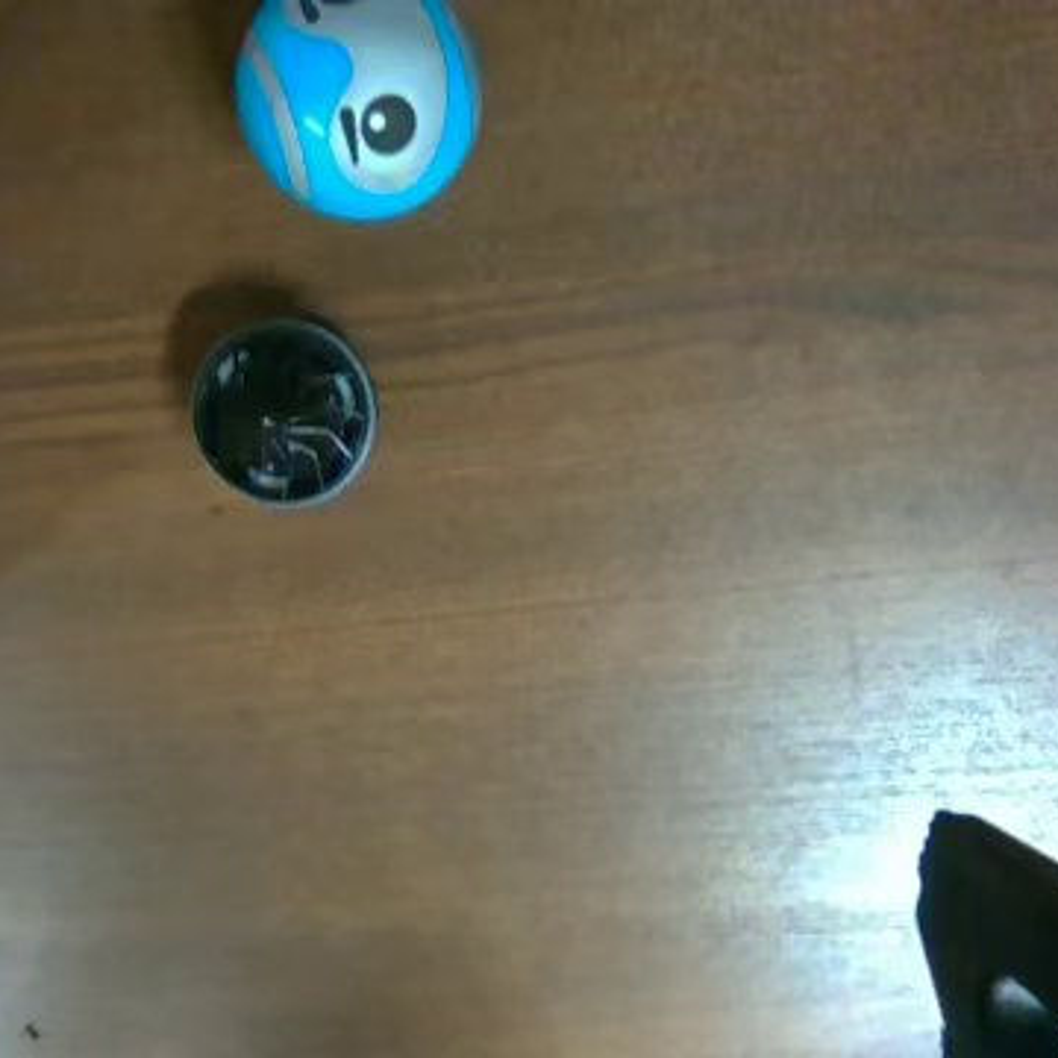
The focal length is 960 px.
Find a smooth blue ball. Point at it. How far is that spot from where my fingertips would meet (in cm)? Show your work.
Where the fingertips would meet: pixel (406, 875), depth ≈ 9.5 cm
Smooth blue ball: pixel (354, 77), depth ≈ 20.9 cm
Ahead = object depth - fingertip depth = 20.9 - 9.5 = 11.4 cm
Right of the fingertips ≈ -1.2 cm
Down from the fingertips ≈ -13.3 cm
Total distance = sqrt(ahead^2 + right^2 + down^2) = sqrt(11.4^2 + (-1.2)^2 + (-13.3)^2) = 17.6 cm
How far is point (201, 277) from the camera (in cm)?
28.2
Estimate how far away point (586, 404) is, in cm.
28.1
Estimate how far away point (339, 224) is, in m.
0.275
